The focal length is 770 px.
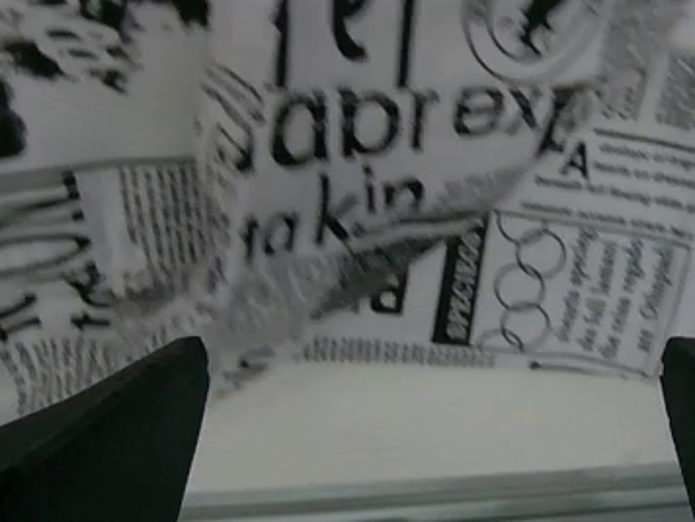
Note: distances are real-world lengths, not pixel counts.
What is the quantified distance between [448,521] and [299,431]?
8.6 cm

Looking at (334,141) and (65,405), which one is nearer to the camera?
(65,405)

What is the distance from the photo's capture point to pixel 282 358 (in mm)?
316

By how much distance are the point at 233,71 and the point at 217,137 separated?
0.018m

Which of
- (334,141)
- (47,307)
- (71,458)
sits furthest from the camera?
(47,307)

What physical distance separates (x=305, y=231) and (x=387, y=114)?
4.1 centimetres

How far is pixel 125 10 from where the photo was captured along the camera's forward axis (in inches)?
9.62

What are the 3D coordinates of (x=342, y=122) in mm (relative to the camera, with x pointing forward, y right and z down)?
(217, -1, -39)

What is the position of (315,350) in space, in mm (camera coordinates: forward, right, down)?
(314, -12, 36)

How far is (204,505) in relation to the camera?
343mm

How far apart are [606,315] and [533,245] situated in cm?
4.9

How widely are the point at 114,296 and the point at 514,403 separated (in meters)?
0.173

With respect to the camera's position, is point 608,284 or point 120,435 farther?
point 608,284

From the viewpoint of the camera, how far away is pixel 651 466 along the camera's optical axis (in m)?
0.352

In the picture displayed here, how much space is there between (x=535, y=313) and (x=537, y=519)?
0.360ft

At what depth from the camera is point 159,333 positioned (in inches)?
10.73

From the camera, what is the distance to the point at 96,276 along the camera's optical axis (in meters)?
0.259

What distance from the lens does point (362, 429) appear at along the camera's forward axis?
0.332 m

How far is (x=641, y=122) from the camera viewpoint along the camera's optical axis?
0.930 ft

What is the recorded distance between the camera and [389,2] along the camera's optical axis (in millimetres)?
208

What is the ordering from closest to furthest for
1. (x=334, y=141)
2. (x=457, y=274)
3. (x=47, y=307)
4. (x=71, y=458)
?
(x=71, y=458), (x=334, y=141), (x=47, y=307), (x=457, y=274)

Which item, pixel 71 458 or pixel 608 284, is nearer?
pixel 71 458

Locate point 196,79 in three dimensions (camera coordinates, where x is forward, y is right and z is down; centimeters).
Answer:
(25.6, -4.9, -5.9)
